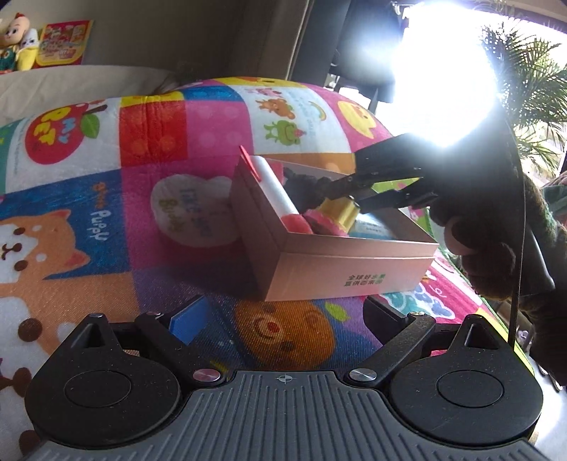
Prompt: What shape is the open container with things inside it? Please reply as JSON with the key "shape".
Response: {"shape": "rectangular"}

Prompt: Determine whether the spot at pixel (211, 411) is positioned farther from the camera than the spot @ (319, 269). (yes/no)
Response: no

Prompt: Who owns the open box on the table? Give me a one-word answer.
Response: Unknown

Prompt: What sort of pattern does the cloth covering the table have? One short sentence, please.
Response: It has colorful patches with cartoon animals and fruit on them.

Prompt: What distance is there between the spot at pixel (245, 259) and the spot @ (319, 269)?
Response: 8.5 cm

Prompt: How far into the scene is the spot at pixel (394, 78), counting from the camera?
Response: 152.7 cm

